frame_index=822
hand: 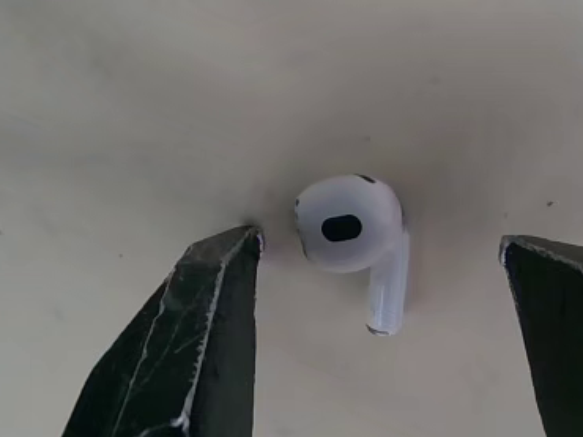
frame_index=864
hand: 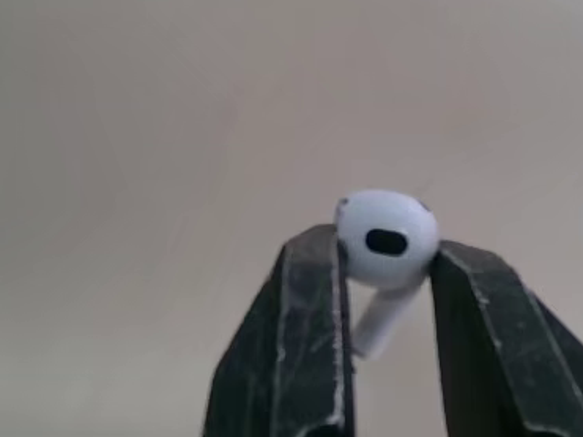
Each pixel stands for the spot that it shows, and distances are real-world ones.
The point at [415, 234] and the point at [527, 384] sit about three centimetres from each other.
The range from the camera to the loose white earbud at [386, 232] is nine centimetres.
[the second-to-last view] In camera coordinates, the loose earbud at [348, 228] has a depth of ten centimetres.
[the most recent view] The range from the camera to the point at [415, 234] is nine centimetres.
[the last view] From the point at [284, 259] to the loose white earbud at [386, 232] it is two centimetres.
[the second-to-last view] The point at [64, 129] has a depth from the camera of ten centimetres.
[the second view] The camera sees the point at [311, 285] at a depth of eight centimetres.
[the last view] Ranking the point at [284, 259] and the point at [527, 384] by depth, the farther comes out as the point at [284, 259].
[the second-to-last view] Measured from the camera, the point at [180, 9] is nine centimetres away.
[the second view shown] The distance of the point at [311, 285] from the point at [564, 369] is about three centimetres.
